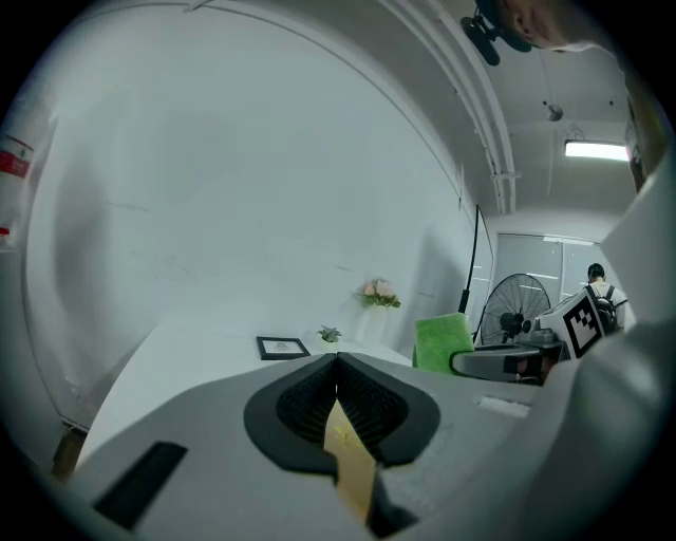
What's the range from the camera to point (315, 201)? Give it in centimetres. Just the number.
53.9

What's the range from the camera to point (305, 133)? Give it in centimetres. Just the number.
47.7

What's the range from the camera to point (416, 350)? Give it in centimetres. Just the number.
18.0

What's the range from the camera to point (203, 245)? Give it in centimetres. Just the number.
36.9

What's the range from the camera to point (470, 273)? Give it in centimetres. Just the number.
82.2

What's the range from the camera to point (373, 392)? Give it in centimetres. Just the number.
6.8

